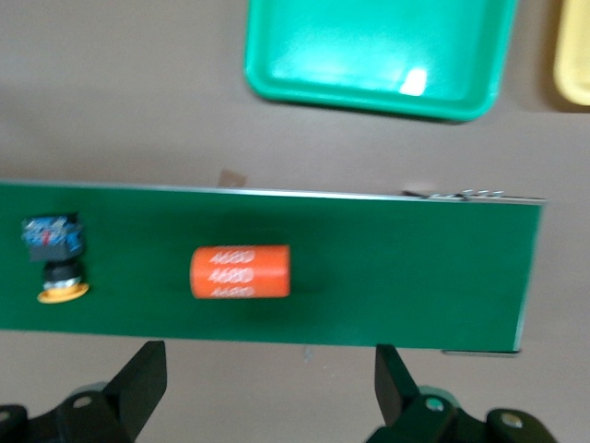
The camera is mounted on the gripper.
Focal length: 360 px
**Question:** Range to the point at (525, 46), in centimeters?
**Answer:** approx. 36.4 cm

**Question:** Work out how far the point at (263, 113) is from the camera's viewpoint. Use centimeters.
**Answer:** approx. 38.1 cm

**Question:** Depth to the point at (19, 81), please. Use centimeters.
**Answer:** approx. 37.7 cm

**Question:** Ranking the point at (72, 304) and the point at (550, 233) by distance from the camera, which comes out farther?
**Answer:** the point at (550, 233)

